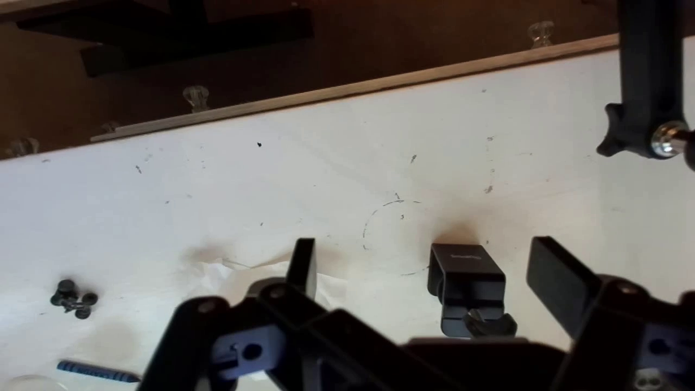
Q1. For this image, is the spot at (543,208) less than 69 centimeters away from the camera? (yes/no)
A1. yes

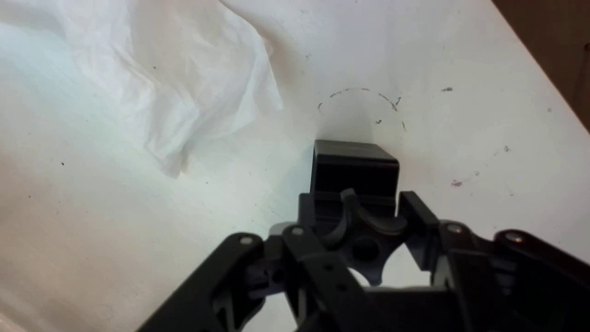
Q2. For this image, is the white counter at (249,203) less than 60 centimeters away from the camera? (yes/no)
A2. yes

